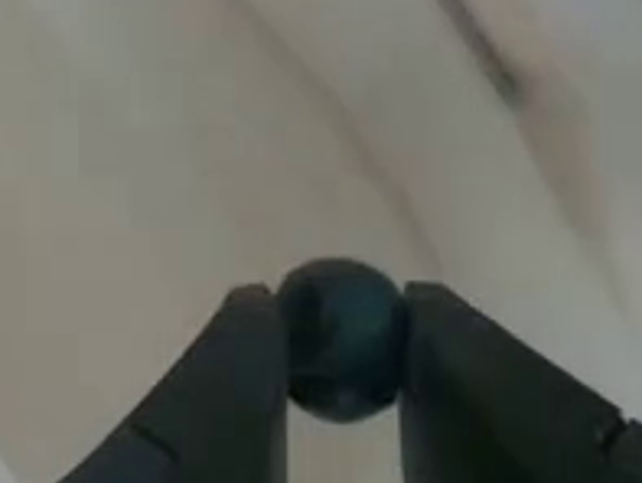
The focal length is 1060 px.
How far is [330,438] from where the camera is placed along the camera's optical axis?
0.141 m

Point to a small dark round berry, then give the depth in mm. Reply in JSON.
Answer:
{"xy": [337, 337], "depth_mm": 100}

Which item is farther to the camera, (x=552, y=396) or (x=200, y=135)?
(x=200, y=135)

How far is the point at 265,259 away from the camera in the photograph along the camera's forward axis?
5.29 inches

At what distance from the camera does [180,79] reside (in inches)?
5.03

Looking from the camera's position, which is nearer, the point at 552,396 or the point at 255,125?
the point at 552,396

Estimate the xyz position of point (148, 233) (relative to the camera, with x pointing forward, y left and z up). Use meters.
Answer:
(0.133, 0.022, 0.001)

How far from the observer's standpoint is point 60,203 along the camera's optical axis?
131 mm

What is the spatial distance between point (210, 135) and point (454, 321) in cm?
4.5

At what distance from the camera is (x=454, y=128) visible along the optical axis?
13.1 cm

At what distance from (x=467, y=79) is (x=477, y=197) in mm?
15

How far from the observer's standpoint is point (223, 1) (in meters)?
0.125

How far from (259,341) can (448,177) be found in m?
0.048

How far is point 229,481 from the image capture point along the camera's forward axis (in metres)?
0.068

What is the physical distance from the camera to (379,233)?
5.28 inches

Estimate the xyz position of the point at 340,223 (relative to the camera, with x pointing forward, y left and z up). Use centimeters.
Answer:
(13.4, -0.2, 0.3)

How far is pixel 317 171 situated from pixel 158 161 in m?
0.020
